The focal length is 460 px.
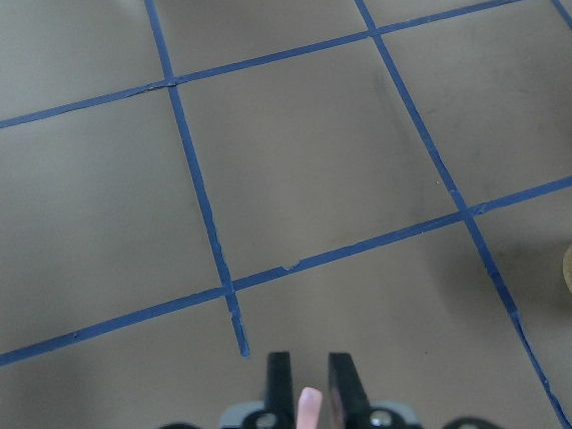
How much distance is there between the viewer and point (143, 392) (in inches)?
15.61

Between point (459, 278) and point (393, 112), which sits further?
point (393, 112)

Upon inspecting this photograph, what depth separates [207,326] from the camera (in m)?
0.419

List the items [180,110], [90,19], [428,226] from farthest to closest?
[90,19] → [180,110] → [428,226]

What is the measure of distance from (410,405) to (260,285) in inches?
6.54

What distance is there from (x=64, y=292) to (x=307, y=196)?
24.6cm

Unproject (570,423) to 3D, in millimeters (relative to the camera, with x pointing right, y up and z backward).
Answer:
(245, -180, -401)

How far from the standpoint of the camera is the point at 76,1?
548 mm

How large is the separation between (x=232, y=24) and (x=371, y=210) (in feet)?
0.910

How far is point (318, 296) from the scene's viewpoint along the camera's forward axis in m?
0.432

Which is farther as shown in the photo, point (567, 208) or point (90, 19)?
point (90, 19)

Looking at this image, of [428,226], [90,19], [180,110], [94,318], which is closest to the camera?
[94,318]

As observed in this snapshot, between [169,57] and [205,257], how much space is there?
24.1cm

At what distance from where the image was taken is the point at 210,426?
1.276 feet

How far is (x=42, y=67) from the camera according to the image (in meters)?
0.512

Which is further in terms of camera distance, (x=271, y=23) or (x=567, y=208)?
(x=271, y=23)

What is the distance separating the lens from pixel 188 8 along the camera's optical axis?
1.806 ft

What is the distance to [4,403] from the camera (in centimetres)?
38.9

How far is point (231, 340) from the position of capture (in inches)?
16.34

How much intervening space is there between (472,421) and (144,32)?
21.30 inches

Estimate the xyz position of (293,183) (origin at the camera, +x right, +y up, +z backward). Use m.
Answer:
(0.007, 0.031, -0.472)

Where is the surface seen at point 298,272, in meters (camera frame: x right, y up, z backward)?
(0.011, -0.055, -0.439)

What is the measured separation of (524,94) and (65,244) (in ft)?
1.685
